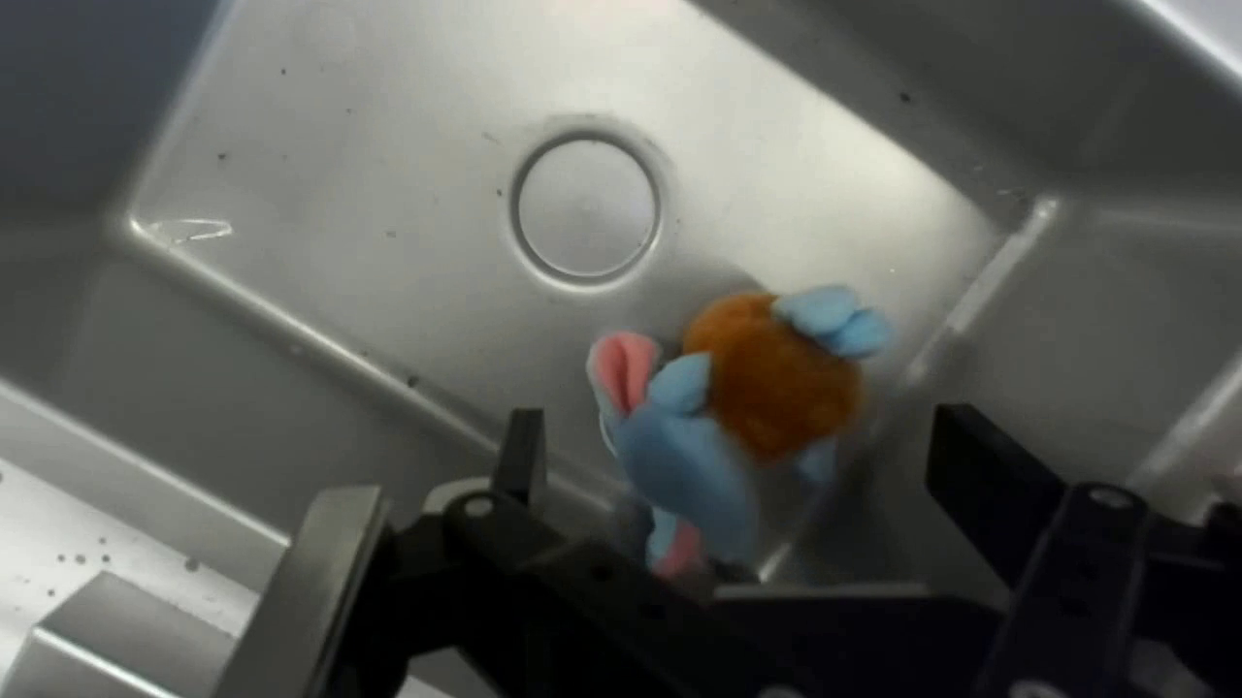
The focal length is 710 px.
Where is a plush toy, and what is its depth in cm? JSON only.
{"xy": [748, 405], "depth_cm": 17.5}
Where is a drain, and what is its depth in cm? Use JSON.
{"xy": [588, 209], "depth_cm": 19.6}
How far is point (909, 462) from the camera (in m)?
0.19
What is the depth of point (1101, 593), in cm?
8.7
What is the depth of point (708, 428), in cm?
17.8
